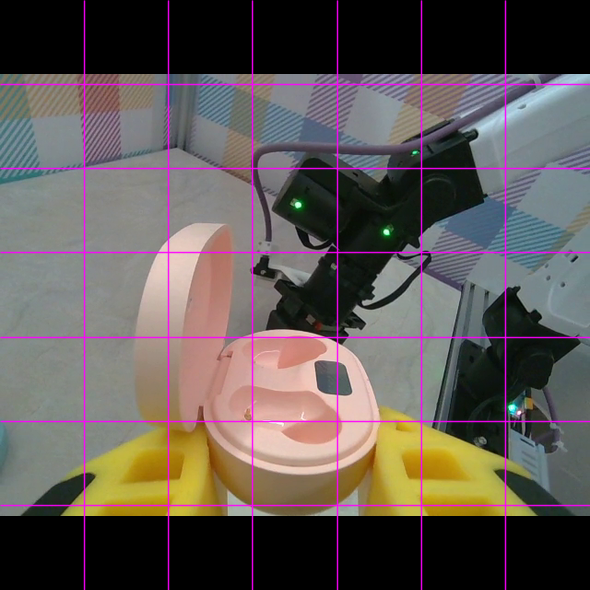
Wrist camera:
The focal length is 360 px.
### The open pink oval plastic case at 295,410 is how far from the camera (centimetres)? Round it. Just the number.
8

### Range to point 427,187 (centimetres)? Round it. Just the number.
28

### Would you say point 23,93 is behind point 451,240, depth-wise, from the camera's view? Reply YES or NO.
NO

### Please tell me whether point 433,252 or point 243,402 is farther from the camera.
point 433,252

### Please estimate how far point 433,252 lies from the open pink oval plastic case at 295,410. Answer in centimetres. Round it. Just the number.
73

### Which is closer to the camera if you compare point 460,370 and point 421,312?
point 460,370

